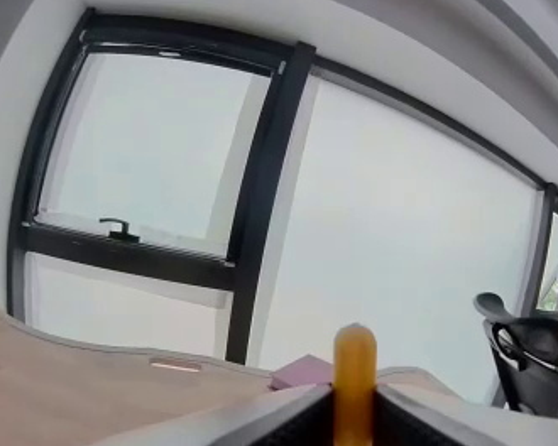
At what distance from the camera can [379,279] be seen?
3.361 feet

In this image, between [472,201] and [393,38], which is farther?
[472,201]

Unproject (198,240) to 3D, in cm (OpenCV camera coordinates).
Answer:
(-29.4, 6.1, 95.3)

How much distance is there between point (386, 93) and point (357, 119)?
169 mm

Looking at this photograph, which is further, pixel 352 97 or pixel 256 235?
pixel 352 97

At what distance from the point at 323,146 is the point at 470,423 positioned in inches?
41.28

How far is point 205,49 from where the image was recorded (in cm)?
90.6

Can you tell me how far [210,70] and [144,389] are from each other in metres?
1.032

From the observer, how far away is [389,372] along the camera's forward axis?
0.584 m

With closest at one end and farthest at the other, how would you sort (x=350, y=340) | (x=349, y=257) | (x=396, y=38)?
1. (x=350, y=340)
2. (x=396, y=38)
3. (x=349, y=257)

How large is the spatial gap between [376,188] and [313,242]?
35.9 cm

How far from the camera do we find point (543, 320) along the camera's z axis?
0.319 m

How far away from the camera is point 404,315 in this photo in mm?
1033

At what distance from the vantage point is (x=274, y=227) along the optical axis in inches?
38.68

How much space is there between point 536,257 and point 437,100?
1245 millimetres

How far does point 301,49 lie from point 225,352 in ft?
3.751

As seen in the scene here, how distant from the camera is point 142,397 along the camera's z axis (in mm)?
391

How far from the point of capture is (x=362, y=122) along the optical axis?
1.038 m

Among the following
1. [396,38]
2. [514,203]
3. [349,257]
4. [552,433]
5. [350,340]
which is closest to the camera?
[552,433]

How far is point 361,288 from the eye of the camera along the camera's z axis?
1014 millimetres

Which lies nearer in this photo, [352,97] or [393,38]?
[393,38]

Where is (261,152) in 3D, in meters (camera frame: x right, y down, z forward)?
(-0.064, -0.238, 0.886)

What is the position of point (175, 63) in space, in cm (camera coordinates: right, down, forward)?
(-42.0, -61.3, 93.8)
